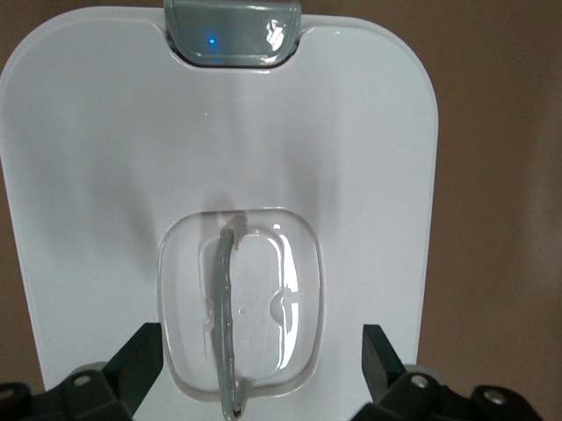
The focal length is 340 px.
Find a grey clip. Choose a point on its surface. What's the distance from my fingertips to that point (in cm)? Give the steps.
Where the fingertips would meet: pixel (262, 342), depth ≈ 16.4 cm
Grey clip: pixel (215, 32), depth ≈ 15.8 cm
Forward = object depth - fingertip depth = 15.8 - 16.4 = -0.6 cm
Right of the fingertips ≈ -2.2 cm
Down from the fingertips ≈ -14.7 cm
Distance = sqrt(forward^2 + right^2 + down^2) = sqrt((-0.6)^2 + (-2.2)^2 + (-14.7)^2) = 14.9 cm
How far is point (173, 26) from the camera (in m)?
0.154
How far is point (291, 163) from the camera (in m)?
0.182
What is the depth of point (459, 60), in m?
0.344
